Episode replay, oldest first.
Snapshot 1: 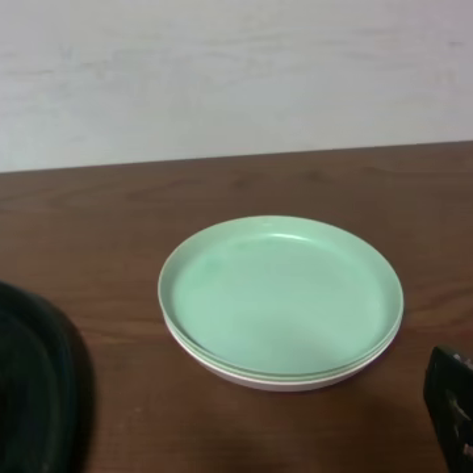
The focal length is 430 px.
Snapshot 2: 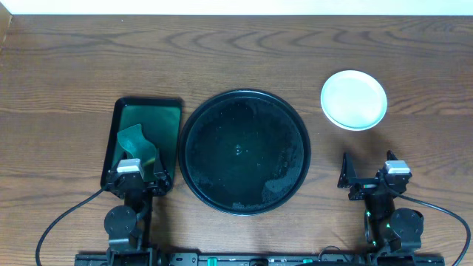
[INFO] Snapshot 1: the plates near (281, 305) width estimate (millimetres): 180
